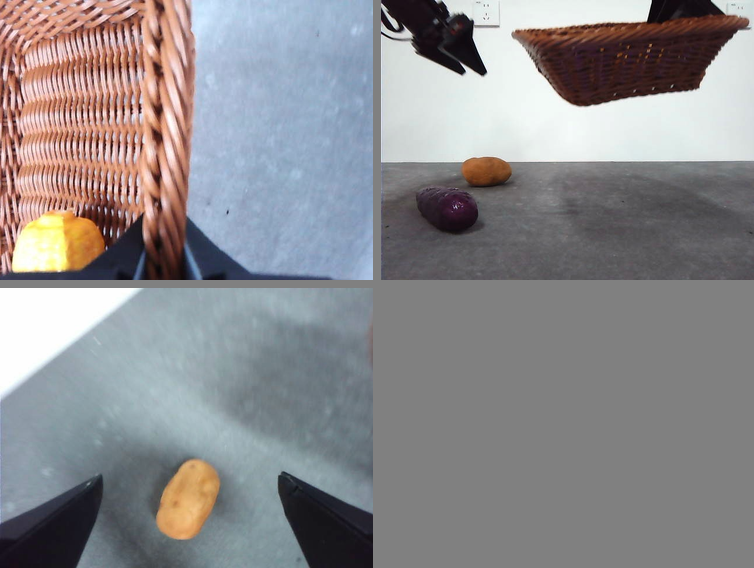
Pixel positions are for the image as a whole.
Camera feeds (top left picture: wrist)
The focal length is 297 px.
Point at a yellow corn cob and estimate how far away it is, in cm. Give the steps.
Location: (57, 244)
Endpoints: (16, 241), (103, 241)
Size in pixels = 103 - 16 = 87 px
Physical size ~ 4.4 cm
Depth = focal length * physical size / size in pixels = 297 * 4.4 / 87 = 15.0 cm
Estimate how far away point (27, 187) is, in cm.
22.0
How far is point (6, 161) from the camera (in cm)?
22.8
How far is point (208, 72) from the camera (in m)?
0.400
